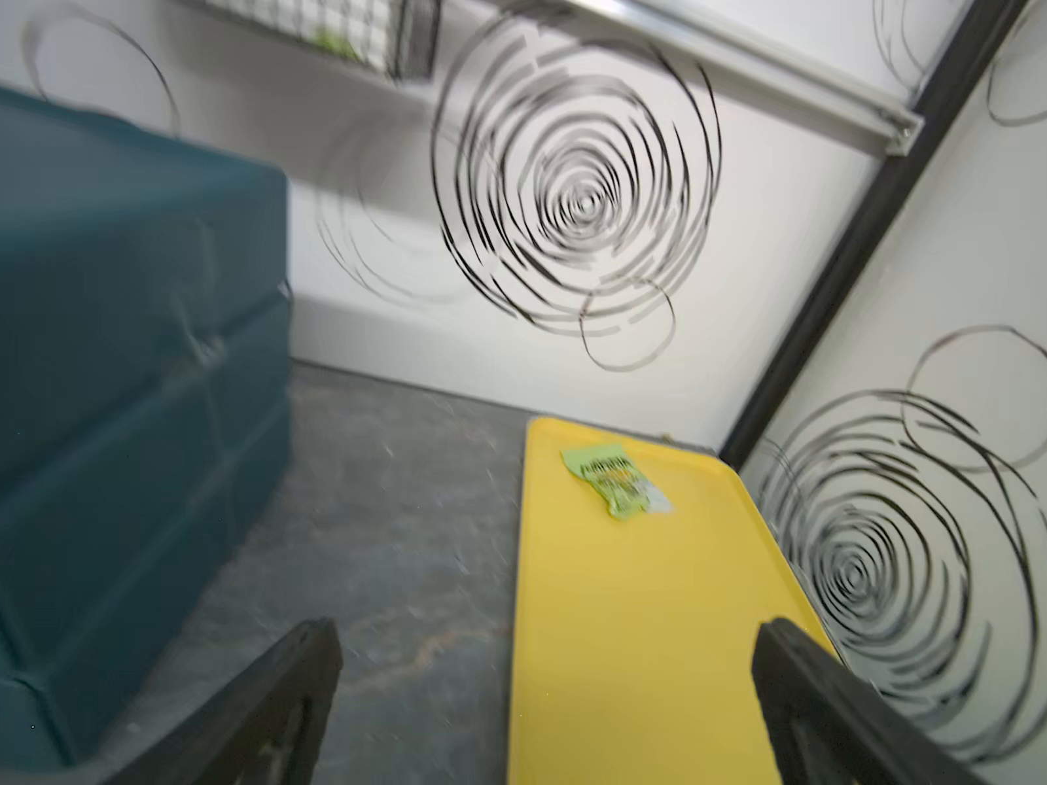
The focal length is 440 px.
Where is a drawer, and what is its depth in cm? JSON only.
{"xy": [86, 341], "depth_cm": 15.4}
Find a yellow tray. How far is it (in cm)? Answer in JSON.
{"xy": [625, 612], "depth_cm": 34.8}
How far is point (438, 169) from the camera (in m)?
0.47
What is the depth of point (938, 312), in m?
0.41
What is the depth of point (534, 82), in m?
0.44
